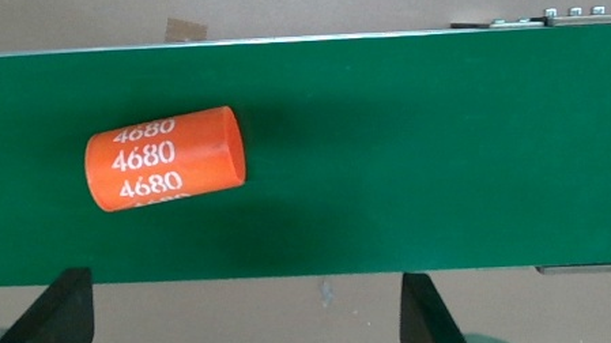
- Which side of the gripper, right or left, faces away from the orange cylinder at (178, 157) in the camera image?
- right
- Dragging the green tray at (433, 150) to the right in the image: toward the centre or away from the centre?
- away from the centre
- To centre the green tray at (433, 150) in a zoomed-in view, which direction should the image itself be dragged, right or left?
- left
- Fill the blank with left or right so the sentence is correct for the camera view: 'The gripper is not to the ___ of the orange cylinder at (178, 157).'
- left
